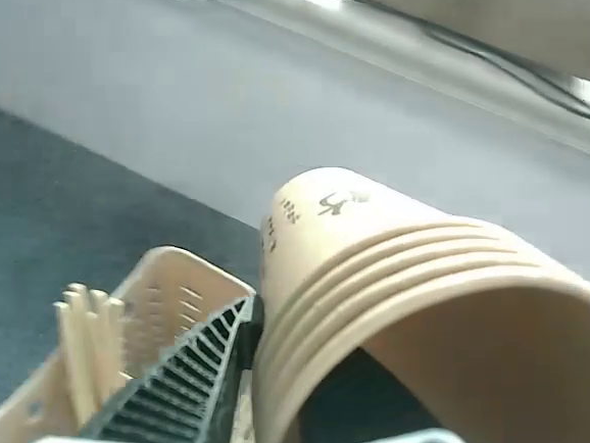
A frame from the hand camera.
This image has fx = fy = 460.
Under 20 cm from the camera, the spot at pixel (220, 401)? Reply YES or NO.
YES.
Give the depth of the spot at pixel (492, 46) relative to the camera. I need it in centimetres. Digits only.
31.2
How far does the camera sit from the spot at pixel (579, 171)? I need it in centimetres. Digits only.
35.5
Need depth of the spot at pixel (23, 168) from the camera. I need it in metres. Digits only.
0.512
